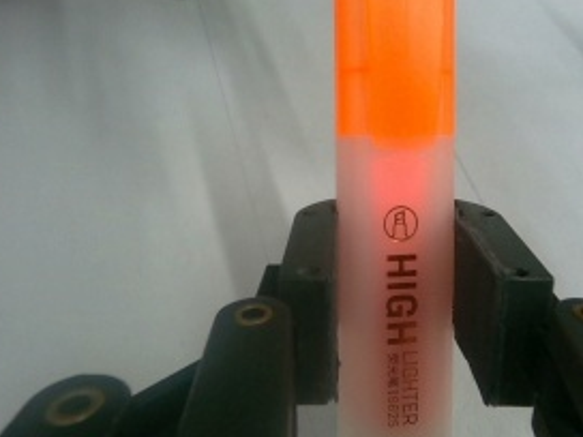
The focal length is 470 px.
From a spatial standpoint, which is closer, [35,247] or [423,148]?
[423,148]

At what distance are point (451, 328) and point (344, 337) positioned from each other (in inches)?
0.87

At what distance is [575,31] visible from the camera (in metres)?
0.252

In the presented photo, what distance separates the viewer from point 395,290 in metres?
0.088

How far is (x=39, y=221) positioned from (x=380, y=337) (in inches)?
5.52

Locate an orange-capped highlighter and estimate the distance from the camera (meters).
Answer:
[395, 204], 0.088 meters

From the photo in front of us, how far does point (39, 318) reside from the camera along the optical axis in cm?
15.9

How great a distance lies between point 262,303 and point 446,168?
44mm

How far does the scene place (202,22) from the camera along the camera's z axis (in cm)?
24.1

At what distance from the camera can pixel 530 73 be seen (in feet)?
0.753

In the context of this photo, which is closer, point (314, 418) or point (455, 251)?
point (455, 251)

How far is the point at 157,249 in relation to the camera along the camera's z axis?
0.173 meters

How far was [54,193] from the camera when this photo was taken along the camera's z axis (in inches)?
7.27

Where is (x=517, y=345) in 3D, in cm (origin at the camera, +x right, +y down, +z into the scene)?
(3.7, 2.1, 7.1)

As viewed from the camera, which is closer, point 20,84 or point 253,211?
point 253,211

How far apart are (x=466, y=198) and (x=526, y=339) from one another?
12.5 centimetres

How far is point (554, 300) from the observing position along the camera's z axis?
0.228 ft

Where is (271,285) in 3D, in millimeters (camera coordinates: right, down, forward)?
(-3, 12, 83)
